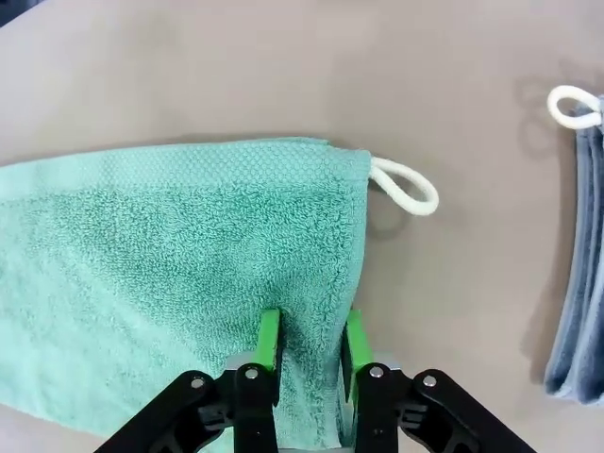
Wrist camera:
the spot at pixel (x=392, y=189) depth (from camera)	0.139 metres
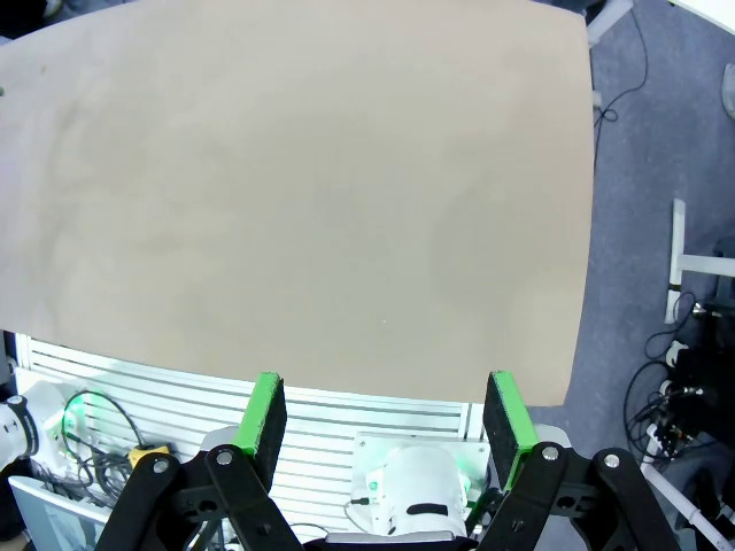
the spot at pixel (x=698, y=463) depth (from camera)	1.428 metres
